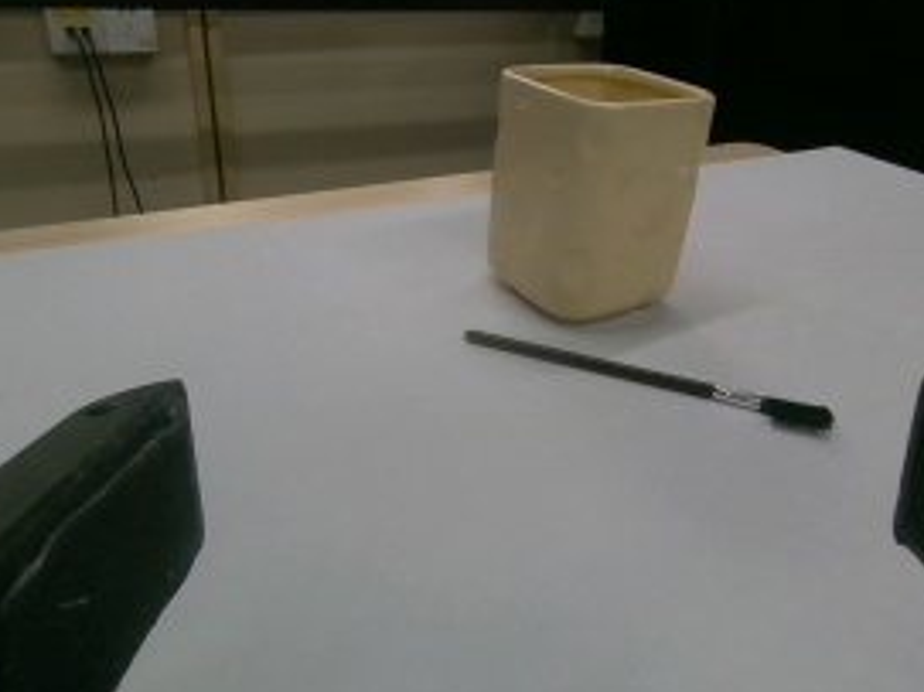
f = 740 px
the cup physical width - 9.6 cm
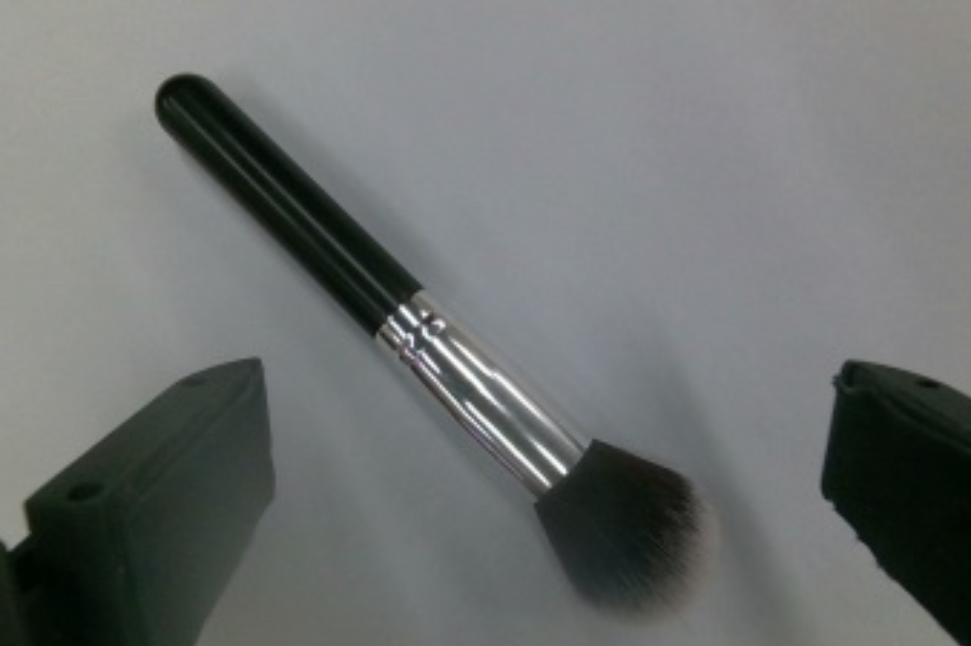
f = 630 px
the glossy black handle physical width - 1.6 cm
